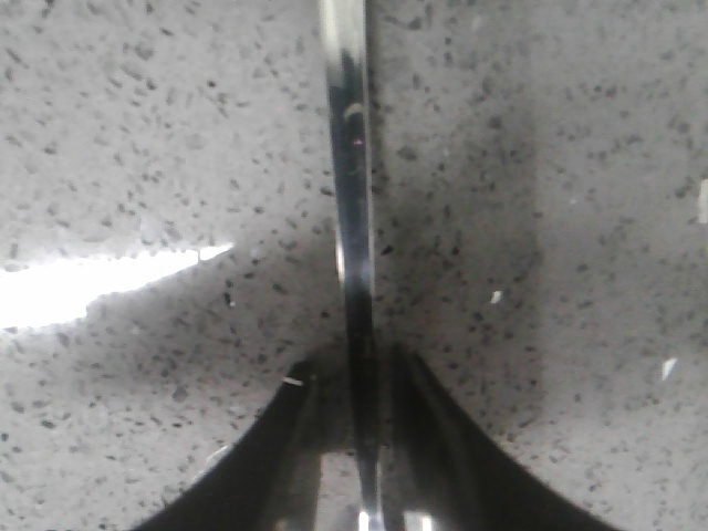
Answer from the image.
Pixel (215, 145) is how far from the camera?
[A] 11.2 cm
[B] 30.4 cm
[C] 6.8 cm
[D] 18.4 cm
A
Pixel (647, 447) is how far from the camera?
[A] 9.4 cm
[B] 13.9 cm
B
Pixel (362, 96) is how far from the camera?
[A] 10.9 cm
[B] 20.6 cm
A
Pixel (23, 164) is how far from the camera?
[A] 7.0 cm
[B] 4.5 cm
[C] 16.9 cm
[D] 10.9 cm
D
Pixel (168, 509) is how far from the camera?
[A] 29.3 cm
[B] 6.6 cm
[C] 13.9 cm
B
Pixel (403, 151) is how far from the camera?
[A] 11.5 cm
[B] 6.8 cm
A
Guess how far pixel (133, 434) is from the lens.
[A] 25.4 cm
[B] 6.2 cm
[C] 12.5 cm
C
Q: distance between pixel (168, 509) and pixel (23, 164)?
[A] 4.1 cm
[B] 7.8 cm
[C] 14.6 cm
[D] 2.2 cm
B
